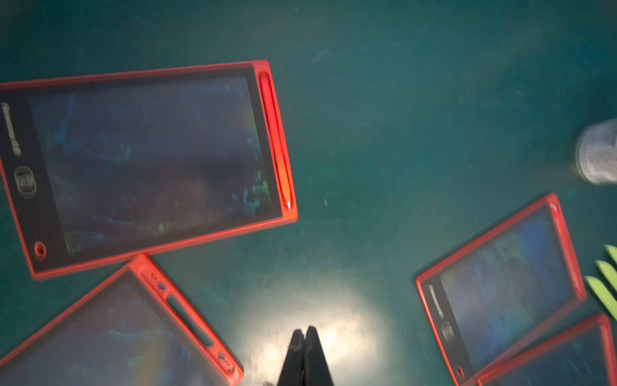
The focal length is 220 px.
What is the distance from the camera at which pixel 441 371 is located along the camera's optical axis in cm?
25.0

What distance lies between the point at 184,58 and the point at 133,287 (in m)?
0.19

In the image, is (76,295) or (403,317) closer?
(76,295)

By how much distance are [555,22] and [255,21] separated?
0.36m

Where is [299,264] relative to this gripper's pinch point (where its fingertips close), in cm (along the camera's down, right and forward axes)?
(0.0, -0.5, 12.0)

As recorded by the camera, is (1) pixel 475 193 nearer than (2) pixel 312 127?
No

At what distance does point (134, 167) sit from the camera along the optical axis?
0.605ft

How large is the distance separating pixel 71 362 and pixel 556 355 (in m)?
0.54

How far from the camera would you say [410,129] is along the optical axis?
0.23 meters

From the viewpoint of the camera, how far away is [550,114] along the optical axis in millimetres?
270

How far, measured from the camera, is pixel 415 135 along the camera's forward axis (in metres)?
0.24

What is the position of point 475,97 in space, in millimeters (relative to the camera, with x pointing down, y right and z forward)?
(-122, 196, 249)

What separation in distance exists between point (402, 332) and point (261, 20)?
12.95 inches

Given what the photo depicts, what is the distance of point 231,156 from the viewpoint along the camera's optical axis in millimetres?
198

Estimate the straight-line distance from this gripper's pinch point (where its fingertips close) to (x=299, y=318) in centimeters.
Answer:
13.2

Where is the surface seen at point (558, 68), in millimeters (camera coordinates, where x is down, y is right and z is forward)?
(-166, 317, 271)

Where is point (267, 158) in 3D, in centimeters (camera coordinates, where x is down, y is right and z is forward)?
(-4.5, -3.5, 20.4)

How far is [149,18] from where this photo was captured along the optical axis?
18.5cm

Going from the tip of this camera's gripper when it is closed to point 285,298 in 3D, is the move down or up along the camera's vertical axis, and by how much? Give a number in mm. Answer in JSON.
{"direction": "down", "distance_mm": 30}

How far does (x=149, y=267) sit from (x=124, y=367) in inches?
3.28

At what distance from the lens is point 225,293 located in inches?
7.97

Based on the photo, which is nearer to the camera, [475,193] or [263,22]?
[263,22]

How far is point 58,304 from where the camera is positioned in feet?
0.59

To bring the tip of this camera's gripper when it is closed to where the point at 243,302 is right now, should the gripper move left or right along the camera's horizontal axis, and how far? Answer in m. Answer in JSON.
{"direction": "left", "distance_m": 0.058}

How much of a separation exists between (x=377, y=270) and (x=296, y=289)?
8.8 cm
